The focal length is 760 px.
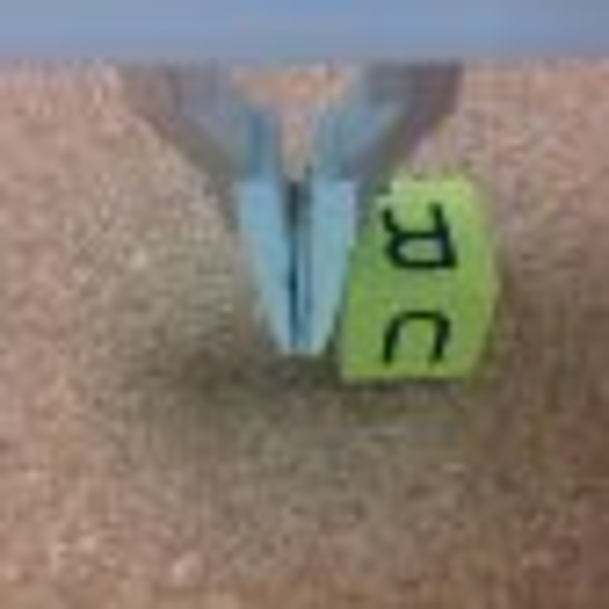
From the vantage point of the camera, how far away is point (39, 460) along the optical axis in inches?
8.04

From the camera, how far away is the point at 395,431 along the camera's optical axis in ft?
0.62

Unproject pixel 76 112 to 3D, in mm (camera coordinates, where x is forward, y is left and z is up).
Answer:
(282, 87, 71)

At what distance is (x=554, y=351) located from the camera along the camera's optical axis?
19.3cm

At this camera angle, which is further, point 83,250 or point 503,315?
point 83,250

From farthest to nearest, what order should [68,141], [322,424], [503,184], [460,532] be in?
[68,141], [503,184], [322,424], [460,532]

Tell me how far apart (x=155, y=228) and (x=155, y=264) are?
1.5cm

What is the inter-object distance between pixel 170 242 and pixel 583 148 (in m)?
0.13

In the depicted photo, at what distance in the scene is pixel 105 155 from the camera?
0.27 metres

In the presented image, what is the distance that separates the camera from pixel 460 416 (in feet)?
0.62

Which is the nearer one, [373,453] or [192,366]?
[373,453]

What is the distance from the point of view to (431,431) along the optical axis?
0.617 feet

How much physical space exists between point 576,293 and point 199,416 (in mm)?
105

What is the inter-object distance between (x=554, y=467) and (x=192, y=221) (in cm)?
13.1

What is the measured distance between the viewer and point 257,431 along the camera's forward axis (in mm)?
198

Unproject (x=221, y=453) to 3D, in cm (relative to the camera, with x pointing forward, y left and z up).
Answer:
(19.6, 2.3, -3.8)

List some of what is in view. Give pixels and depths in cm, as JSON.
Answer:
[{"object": "yellow block", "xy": [402, 293], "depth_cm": 16.3}]

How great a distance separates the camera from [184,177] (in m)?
0.25
